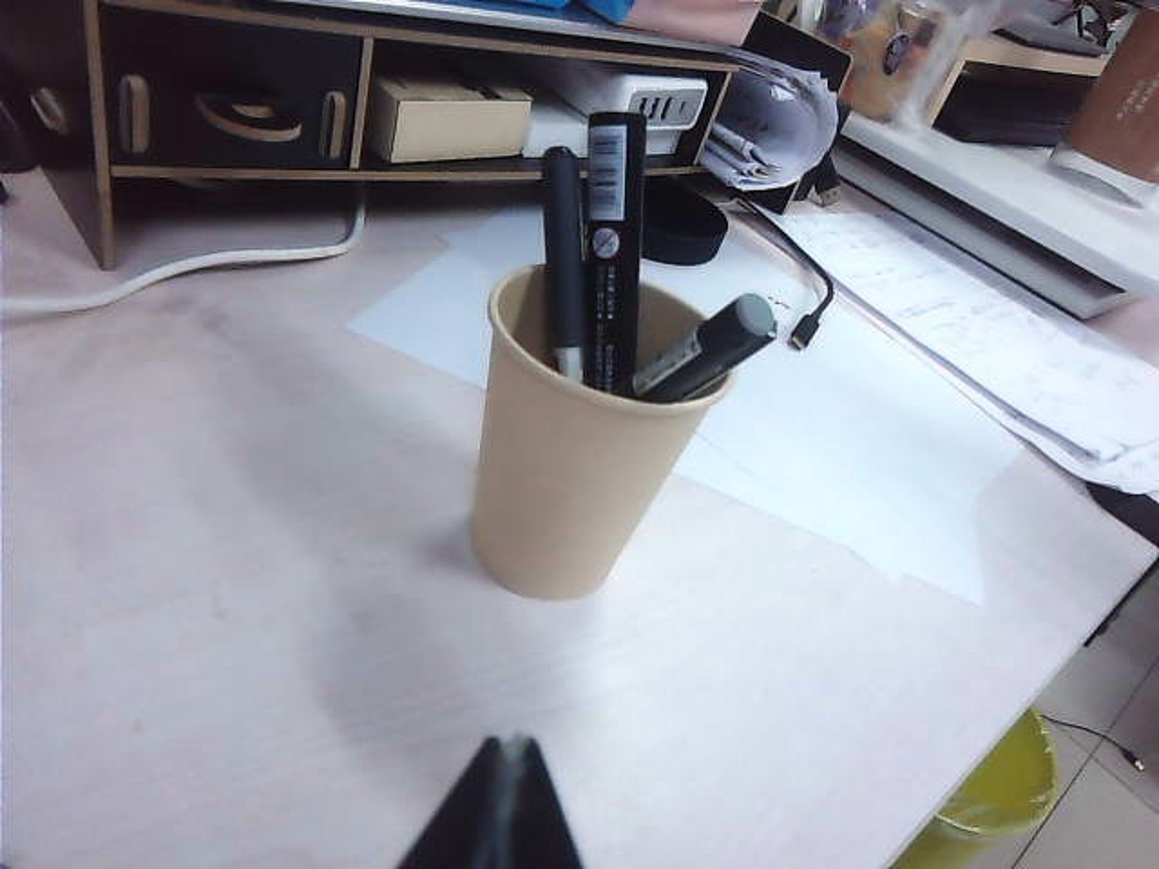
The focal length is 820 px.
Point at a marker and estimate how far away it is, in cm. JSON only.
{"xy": [743, 326], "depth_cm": 20.0}
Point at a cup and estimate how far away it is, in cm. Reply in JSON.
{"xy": [576, 460], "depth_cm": 22.1}
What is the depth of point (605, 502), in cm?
23.4
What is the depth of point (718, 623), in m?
0.289
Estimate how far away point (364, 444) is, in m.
0.308
